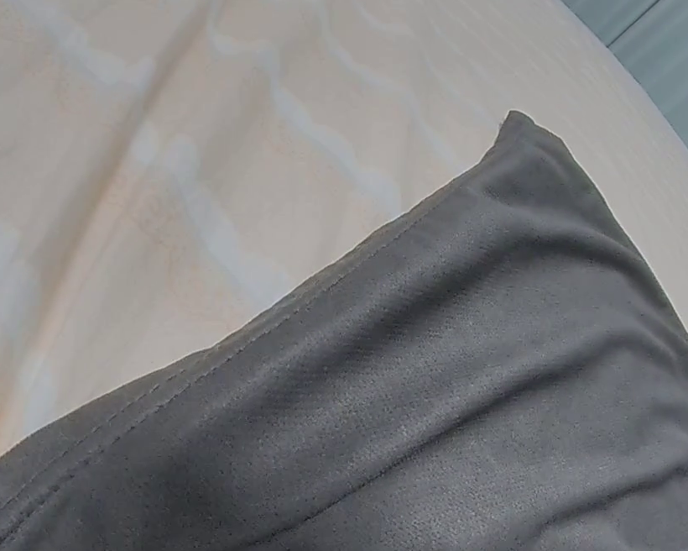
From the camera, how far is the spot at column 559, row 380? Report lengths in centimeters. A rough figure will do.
About 18 centimeters
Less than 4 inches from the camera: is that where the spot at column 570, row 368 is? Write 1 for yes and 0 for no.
0
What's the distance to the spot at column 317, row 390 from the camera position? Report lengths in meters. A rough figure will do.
About 0.12 meters
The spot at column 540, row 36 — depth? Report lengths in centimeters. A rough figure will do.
About 56 centimeters
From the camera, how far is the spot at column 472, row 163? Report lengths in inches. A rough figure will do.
About 10 inches
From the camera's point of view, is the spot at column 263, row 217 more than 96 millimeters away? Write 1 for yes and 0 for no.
1
